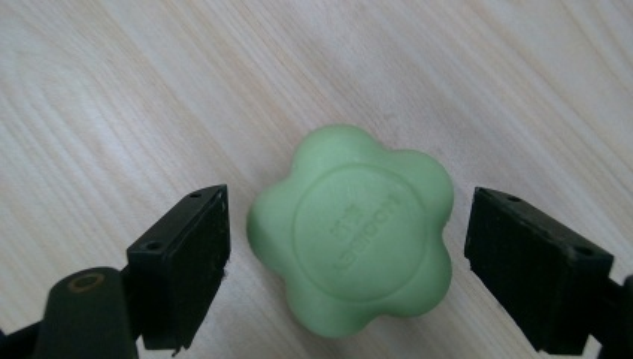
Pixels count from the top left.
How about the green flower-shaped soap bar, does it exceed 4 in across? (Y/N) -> N
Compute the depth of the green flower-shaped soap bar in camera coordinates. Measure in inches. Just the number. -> 3.6
